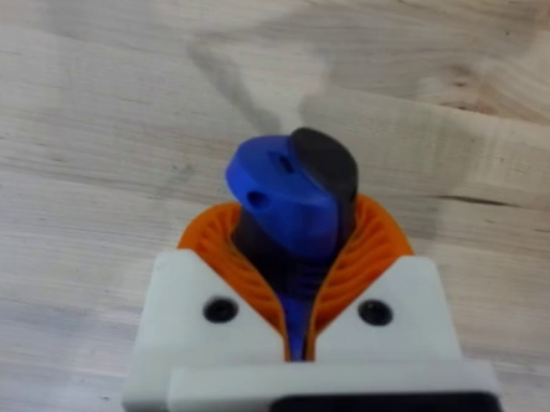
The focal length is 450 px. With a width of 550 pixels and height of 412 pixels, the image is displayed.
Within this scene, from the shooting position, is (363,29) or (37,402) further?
(37,402)

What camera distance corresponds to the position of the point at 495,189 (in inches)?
12.36

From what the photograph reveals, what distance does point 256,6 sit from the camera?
0.28 metres

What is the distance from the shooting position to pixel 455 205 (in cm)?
31.7

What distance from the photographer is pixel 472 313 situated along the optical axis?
336 mm

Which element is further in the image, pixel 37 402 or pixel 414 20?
pixel 37 402

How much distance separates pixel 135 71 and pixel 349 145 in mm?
148

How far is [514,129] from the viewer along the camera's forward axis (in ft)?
1.00

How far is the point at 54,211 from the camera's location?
314 millimetres

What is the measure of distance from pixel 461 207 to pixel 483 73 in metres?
0.09

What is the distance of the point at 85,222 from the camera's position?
12.44 inches

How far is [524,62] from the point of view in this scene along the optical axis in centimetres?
29.3

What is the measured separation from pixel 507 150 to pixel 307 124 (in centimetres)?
13.9

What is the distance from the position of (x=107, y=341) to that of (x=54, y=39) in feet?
0.70

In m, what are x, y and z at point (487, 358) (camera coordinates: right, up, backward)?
(0.162, -0.116, -0.345)

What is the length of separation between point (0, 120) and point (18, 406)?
21.4cm

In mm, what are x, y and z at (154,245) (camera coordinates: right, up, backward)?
(-84, -27, -320)

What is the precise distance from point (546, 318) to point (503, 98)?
16.9 centimetres

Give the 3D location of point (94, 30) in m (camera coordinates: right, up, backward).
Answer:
(-0.113, 0.111, -0.286)

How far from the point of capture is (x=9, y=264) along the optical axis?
1.059 ft
